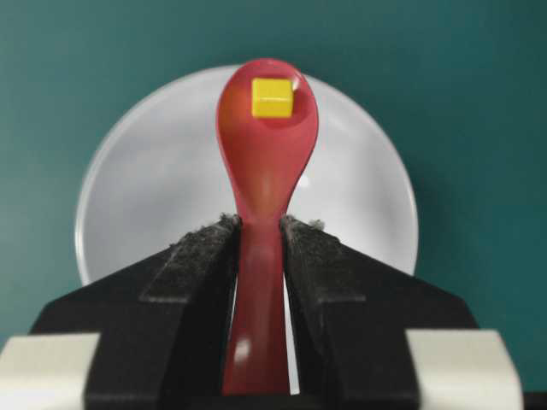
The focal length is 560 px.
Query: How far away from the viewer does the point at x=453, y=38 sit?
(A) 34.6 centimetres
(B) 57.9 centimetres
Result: (A) 34.6 centimetres
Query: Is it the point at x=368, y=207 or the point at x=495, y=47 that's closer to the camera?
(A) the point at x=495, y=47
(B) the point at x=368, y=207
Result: (B) the point at x=368, y=207
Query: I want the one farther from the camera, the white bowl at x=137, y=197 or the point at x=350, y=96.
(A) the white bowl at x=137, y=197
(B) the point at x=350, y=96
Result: (B) the point at x=350, y=96
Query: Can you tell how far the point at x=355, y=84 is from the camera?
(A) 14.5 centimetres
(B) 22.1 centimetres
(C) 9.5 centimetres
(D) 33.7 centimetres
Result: (D) 33.7 centimetres
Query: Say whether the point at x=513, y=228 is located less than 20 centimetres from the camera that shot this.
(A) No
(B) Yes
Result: (A) No
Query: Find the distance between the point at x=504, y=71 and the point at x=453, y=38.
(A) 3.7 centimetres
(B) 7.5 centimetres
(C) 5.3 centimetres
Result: (A) 3.7 centimetres
